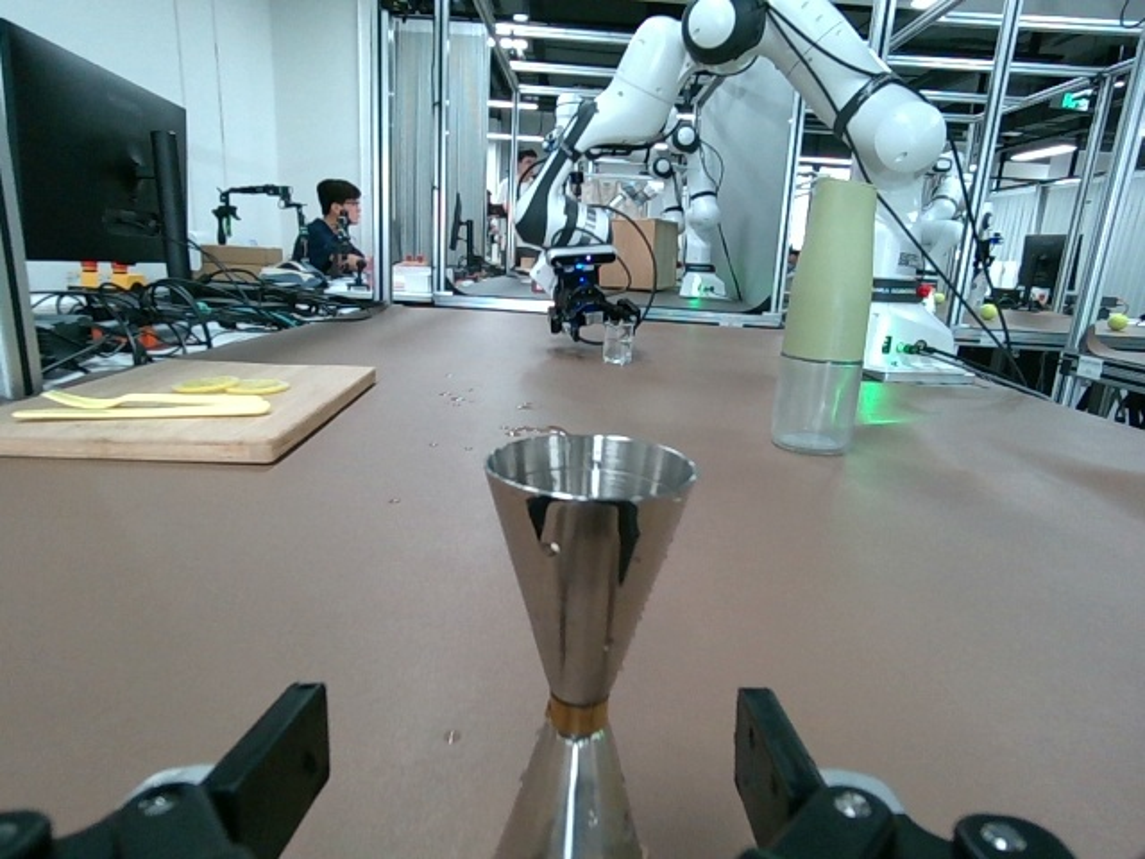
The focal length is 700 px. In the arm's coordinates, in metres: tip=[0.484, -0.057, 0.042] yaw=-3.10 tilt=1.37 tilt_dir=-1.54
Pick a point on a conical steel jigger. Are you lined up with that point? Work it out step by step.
Conical steel jigger: pixel (591, 505)
Going straight down, the gripper lands at: (535, 699)
Error right in the picture ~ 0.010 m
Error up in the picture ~ -0.017 m (measured in the arm's xy plane; from this camera angle, the point appears above the landing spot)
Picture right, in the arm's axes = (cos(yaw), sin(yaw)) = (cos(-3.10), sin(-3.10)) = (-0.999, -0.042)
Picture up, in the arm's axes = (-sin(yaw), cos(yaw)) = (0.042, -0.999)
Move = error right * picture right + error up * picture up = 0.010 * (-0.999, -0.042) + (-0.017) * (0.042, -0.999) = (-0.011, 0.017) m
New position = tip + move = (0.484, -0.057) + (-0.011, 0.017) = (0.473, -0.040) m
Distance to move = sqrt((-0.011)**2 + 0.017**2) = 0.02025 m
Lined up (within 0.02 m)? 0.02025 >= 0.02, so no
